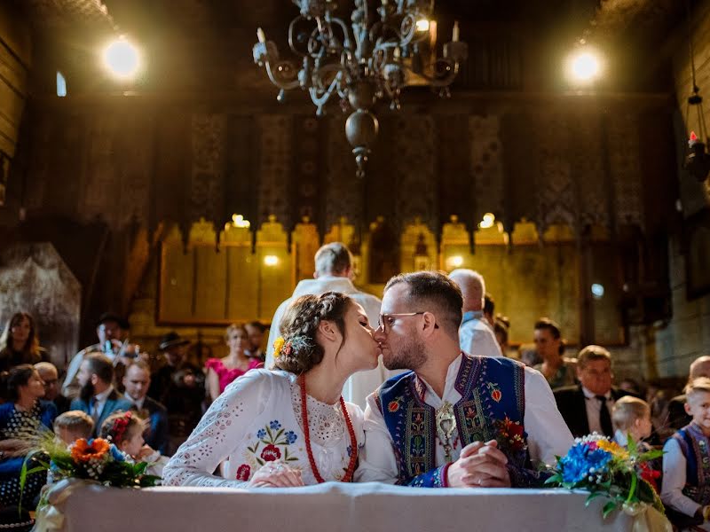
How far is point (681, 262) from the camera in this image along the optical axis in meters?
9.34

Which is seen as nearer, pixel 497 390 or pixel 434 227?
pixel 497 390

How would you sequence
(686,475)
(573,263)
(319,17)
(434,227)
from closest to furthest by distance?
(686,475) → (319,17) → (434,227) → (573,263)

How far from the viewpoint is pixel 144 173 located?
30.1 feet

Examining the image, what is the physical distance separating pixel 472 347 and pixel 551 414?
1782mm

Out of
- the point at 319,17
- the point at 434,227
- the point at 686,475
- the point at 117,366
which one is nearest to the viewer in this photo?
the point at 686,475

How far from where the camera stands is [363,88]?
18.1 ft

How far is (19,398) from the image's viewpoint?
5.22 meters

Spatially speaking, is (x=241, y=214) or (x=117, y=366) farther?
(x=241, y=214)

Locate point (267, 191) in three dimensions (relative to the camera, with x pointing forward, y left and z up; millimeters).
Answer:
(9229, 1050, 901)

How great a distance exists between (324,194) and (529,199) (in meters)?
2.43

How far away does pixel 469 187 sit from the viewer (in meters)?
9.15

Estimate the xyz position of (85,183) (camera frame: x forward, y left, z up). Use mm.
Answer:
(9140, 3203, 987)

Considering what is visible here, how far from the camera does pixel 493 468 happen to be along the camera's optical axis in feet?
7.06

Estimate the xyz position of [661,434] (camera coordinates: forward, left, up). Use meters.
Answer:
(5.56, -2.22, -1.22)

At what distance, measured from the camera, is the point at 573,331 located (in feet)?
35.9

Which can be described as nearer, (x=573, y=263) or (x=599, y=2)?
(x=599, y=2)

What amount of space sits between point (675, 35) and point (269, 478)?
8769 millimetres

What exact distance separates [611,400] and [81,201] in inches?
256

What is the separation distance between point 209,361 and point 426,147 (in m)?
4.00

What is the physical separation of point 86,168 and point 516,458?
26.1 feet

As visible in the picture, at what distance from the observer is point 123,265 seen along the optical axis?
9.74 meters

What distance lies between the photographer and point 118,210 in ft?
29.8
